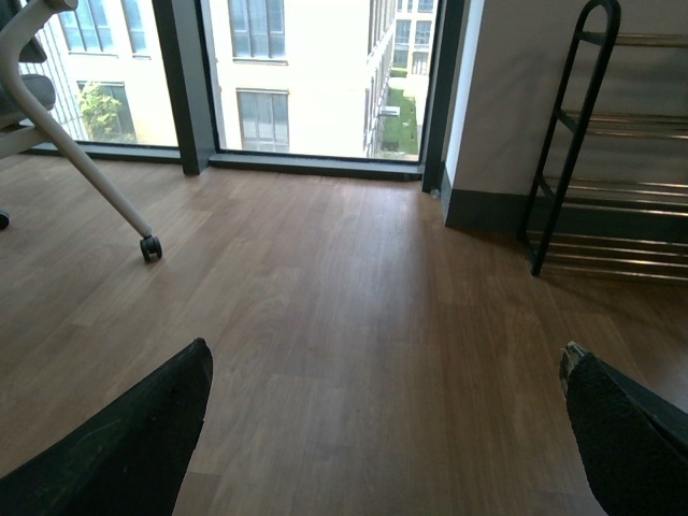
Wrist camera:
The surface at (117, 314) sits 850 millimeters from the camera.
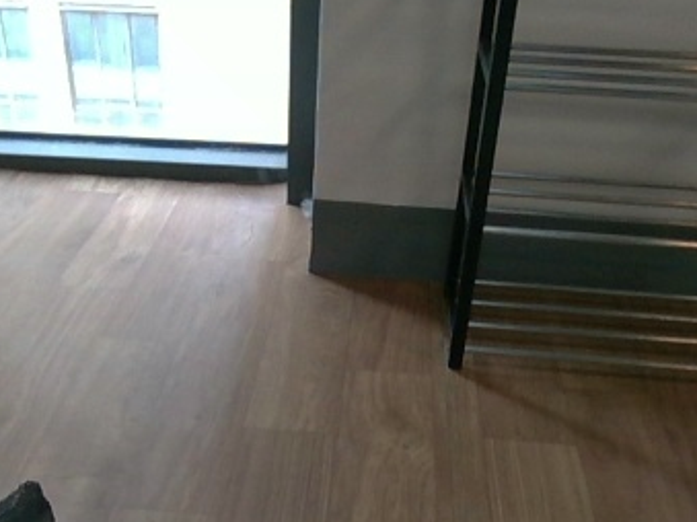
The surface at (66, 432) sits 849 millimeters from the camera.
